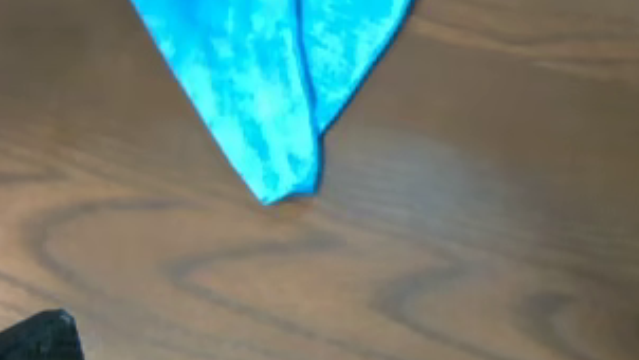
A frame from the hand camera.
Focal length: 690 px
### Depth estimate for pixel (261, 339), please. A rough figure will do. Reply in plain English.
17 inches or so.

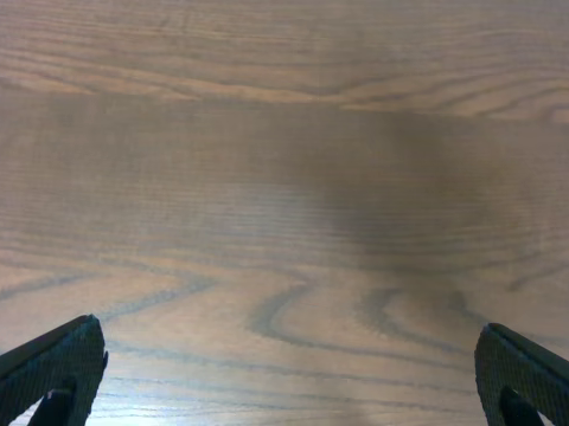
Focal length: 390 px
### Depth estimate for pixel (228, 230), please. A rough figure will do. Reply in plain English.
13 inches or so.

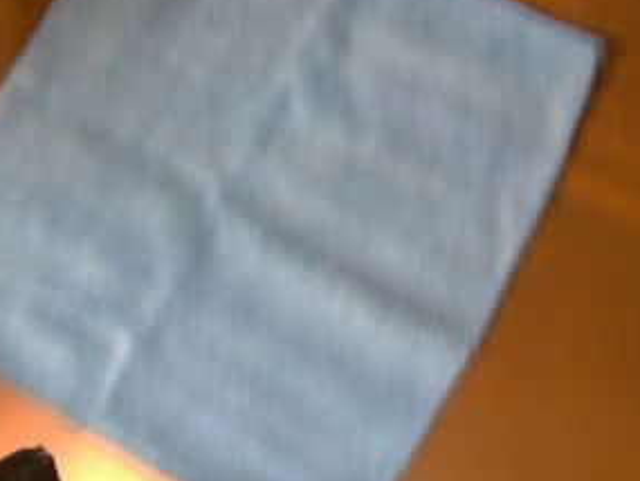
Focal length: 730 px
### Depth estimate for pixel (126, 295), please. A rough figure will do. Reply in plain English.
16 inches or so.

